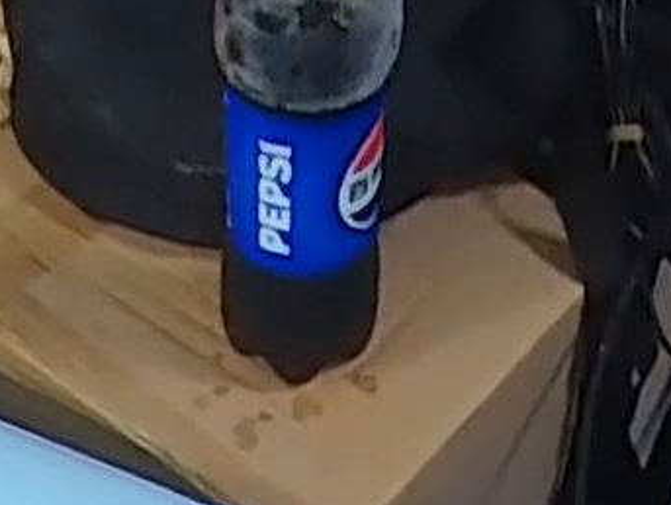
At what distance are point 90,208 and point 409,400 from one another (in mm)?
172

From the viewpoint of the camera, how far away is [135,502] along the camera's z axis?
52.7 centimetres

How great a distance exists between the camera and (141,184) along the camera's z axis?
2.084 feet

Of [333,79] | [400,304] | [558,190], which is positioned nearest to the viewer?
[333,79]

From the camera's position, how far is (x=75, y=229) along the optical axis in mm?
661

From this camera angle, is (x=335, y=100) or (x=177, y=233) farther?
(x=177, y=233)

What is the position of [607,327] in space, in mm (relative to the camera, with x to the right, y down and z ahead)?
(123, 34, 668)

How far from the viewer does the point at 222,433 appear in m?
0.59

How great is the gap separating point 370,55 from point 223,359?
6.73 inches

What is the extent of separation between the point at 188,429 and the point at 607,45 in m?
0.26

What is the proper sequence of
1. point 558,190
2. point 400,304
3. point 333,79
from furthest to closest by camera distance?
1. point 558,190
2. point 400,304
3. point 333,79

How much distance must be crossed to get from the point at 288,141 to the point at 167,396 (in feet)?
0.47

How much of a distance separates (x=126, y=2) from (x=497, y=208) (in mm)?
191

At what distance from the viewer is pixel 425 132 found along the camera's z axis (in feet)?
2.21

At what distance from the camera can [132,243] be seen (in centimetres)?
65.7

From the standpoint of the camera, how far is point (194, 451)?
0.58 metres

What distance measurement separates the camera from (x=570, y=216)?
0.66m

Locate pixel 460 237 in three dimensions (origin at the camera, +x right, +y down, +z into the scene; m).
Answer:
(0.055, -0.006, 0.655)

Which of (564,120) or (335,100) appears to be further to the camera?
(564,120)

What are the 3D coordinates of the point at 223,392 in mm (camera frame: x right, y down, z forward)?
(-46, 57, 599)

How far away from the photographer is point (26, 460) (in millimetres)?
537

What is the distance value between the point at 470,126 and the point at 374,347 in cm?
12.3
